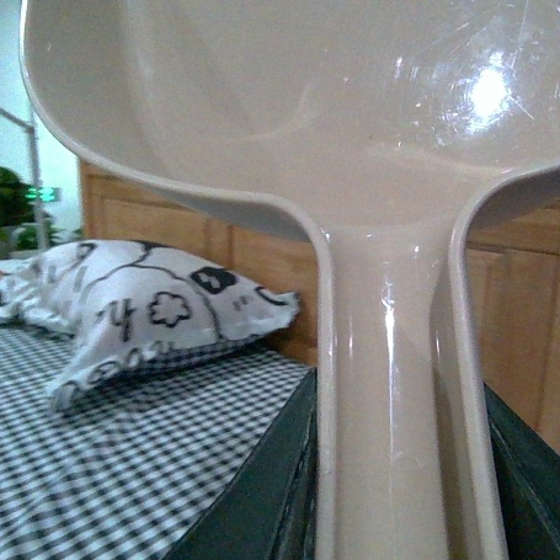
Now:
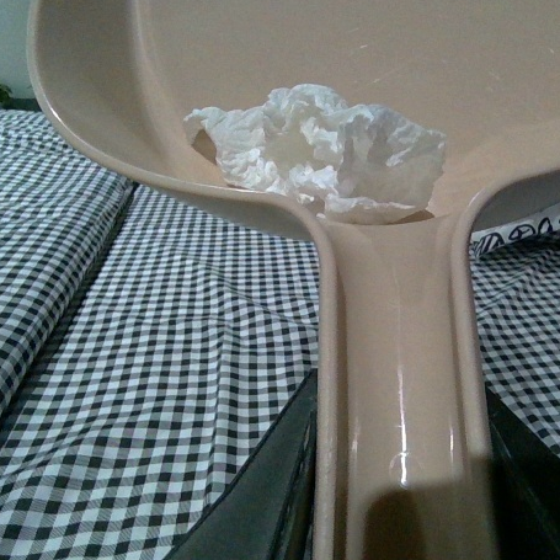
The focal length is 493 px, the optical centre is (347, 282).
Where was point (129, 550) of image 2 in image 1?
out of view
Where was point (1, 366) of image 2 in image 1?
out of view
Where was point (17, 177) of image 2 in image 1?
out of view
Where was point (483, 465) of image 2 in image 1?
on the gripper
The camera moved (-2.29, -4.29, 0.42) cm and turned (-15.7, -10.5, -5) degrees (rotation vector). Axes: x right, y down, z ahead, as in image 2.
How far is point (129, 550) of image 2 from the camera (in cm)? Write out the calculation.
Same point in image 1: out of view, so can't triangulate
Depth ≈ 37.6 cm
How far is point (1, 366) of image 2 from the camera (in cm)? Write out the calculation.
Same point in image 1: out of view, so can't triangulate
Depth ≈ 47.9 cm
